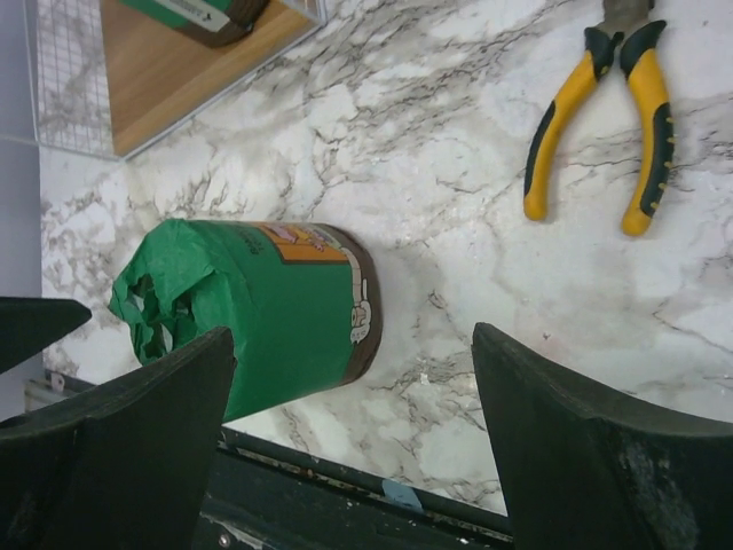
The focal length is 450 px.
Of the surface at (174, 345) and the surface at (223, 444), which has the smaller depth?
Answer:
The surface at (174, 345)
So which is further, the surface at (276, 187) or the surface at (698, 309)?
Answer:
The surface at (276, 187)
How far away from the viewer does the surface at (675, 56) sit? [centimetres]
Answer:
20.7 cm
So how far away from us is the surface at (61, 353) in this picture? [centimetres]
Answer:
60.3 cm
Report the depth value at the surface at (211, 65). [centimetres]
Answer:
38.4 cm
Distance between the surface at (174, 345) and the surface at (675, 56) please
[centimetres]
Answer:
28.0 cm
